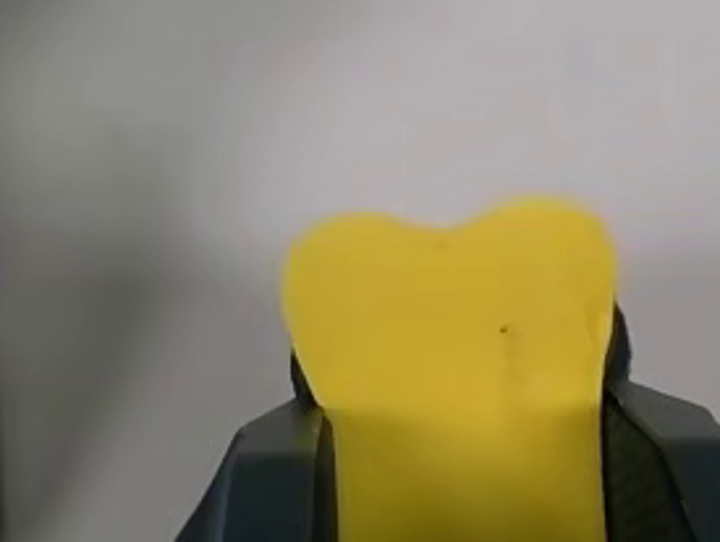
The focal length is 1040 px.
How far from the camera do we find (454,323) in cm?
9.2

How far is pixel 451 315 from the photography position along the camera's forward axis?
0.093 meters

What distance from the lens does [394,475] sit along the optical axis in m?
0.087

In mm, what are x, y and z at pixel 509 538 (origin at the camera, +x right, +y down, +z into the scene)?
(13, 22, 86)

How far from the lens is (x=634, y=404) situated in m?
0.085

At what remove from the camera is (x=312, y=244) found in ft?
0.317

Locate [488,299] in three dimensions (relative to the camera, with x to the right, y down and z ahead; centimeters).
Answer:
(1.2, 0.3, 9.4)

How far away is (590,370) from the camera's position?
9.1cm

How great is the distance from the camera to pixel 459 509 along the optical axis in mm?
86

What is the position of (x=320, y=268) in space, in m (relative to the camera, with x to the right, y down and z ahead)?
(-0.004, 0.000, 0.095)

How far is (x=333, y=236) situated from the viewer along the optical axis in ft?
0.318

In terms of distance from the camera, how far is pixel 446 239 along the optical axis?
0.320 feet
